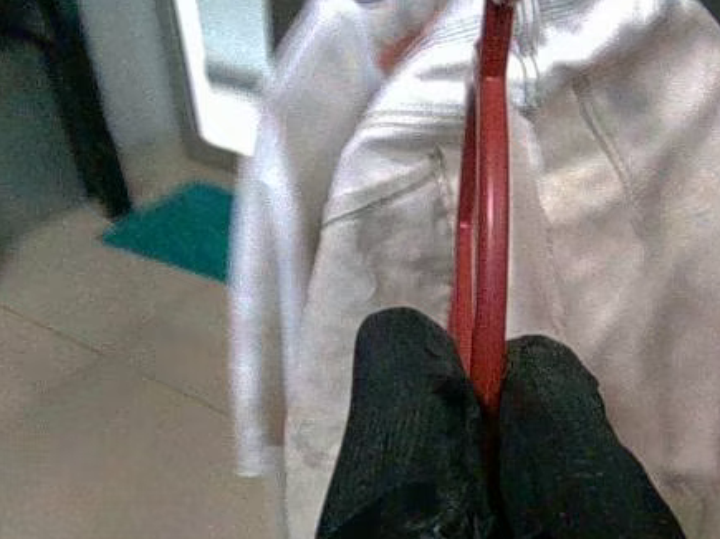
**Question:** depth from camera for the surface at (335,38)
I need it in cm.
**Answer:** 30.3 centimetres

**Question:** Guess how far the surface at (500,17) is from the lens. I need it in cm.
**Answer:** 10.5 centimetres

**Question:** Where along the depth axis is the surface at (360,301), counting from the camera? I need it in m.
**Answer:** 0.297 metres

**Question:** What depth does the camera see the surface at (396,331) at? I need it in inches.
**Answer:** 3.4 inches

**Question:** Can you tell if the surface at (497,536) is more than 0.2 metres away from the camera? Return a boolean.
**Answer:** false

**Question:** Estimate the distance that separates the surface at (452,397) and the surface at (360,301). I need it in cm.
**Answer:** 22.4 centimetres

